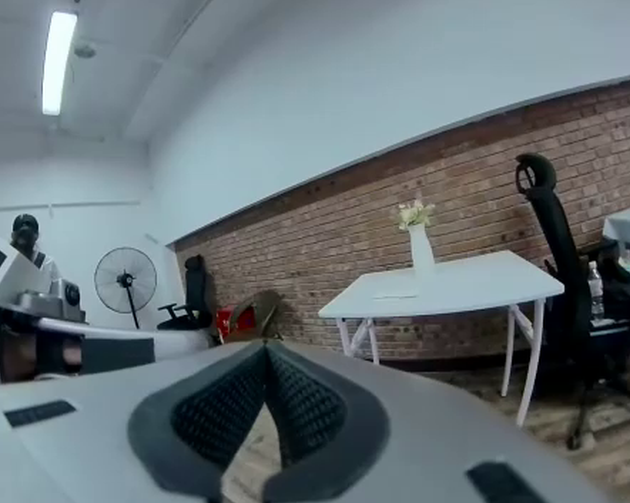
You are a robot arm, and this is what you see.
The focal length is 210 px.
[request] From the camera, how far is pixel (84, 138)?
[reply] 1.76 m
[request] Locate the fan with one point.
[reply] (124, 279)
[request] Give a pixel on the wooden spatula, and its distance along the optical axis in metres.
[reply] I don't see the wooden spatula anywhere in the frame.
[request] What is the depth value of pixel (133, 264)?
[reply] 2.04 m
